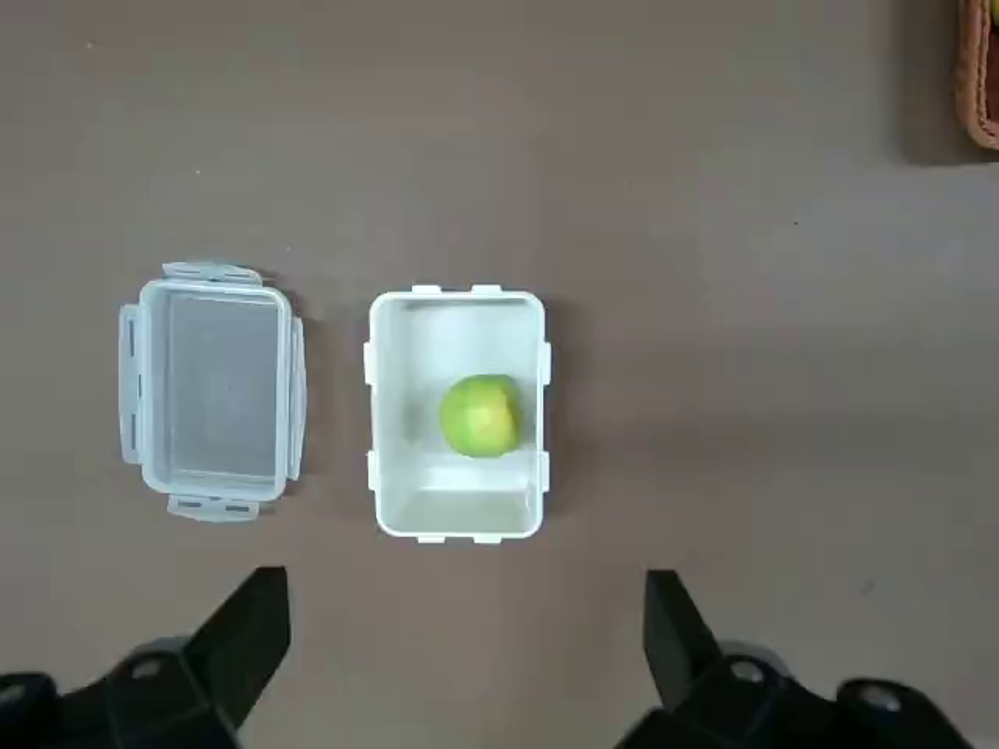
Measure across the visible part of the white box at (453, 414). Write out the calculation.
Real span ≈ 16.6 cm
Edges: (372, 414), (542, 414)
Span in the image = 542 - 372 = 170 px
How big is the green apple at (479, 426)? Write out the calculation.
Real span ≈ 7.7 cm
Edges: (479, 375), (479, 456)
Span in the image = 456 - 375 = 81 px
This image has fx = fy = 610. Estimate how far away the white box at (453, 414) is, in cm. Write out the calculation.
Distance = focal length × real span / span in the image = 610 × 16.6 / 170 = 59.6 cm
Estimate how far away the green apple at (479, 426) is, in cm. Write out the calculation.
Distance = focal length × real span / span in the image = 610 × 7.7 / 81 = 58.0 cm
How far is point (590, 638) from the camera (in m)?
0.668
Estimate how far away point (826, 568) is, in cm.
64.8
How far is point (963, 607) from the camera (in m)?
0.648
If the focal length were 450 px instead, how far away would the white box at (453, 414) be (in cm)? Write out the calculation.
Distance = focal length × real span / span in the image = 450 × 16.6 / 170 = 43.9 cm
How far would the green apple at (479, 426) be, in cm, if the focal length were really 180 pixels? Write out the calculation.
Distance = focal length × real span / span in the image = 180 × 7.7 / 81 = 17.1 cm
